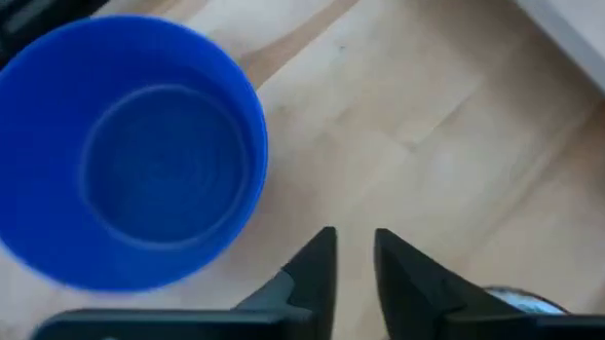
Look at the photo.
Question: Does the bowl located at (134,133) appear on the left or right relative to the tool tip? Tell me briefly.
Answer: Left, I think.

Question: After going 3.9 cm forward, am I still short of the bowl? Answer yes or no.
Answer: Yes.

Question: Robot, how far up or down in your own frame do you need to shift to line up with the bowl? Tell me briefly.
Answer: Should be 2.0 cm up.

